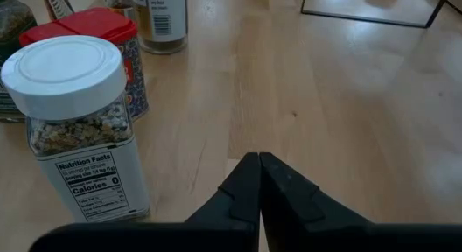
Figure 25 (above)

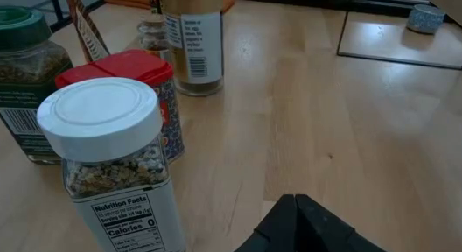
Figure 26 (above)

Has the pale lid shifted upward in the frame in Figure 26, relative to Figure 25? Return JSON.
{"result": "no"}

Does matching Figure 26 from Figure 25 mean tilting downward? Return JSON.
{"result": "no"}

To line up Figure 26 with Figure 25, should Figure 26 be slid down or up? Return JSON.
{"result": "up"}

